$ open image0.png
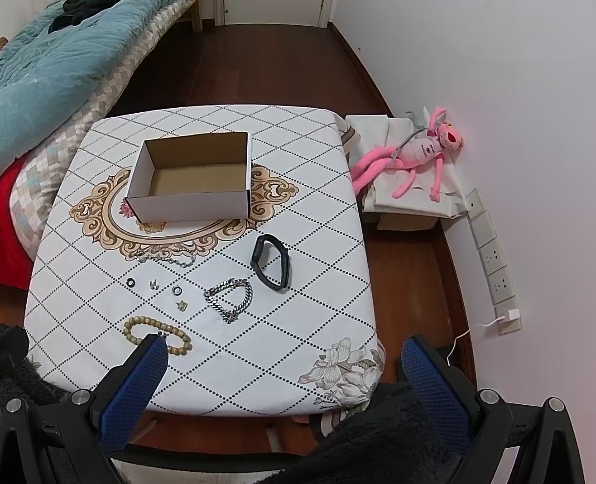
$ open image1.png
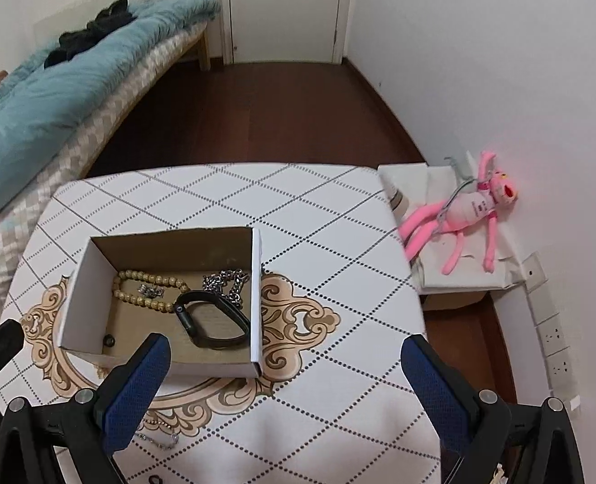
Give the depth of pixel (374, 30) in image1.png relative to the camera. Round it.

It's roughly 50 inches from the lens.

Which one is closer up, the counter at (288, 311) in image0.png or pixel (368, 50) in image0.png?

Pretty sure it's the counter at (288, 311) in image0.png.

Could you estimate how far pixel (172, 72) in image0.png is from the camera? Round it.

It's 52 inches away.

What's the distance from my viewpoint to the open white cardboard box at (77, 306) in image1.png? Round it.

Looks like 8 inches.

